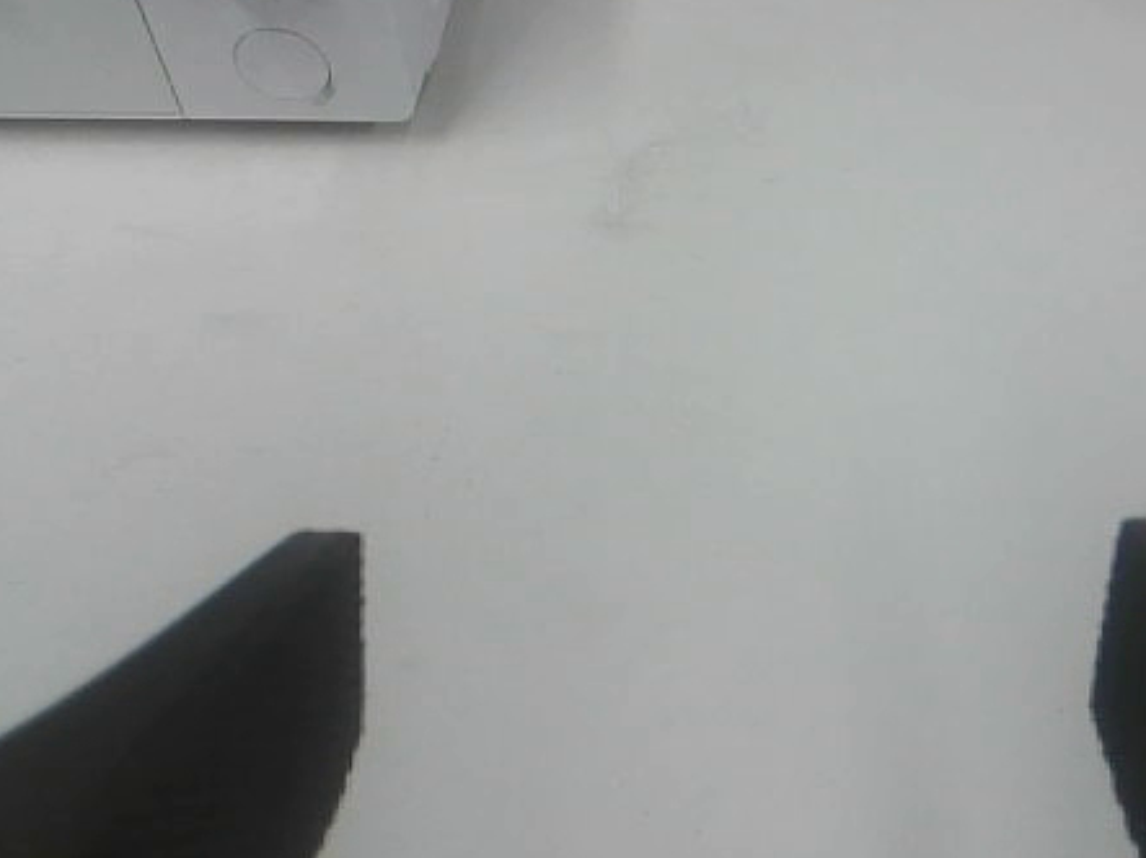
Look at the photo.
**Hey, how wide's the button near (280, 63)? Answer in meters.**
about 0.036 m

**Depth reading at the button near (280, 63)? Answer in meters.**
about 0.502 m

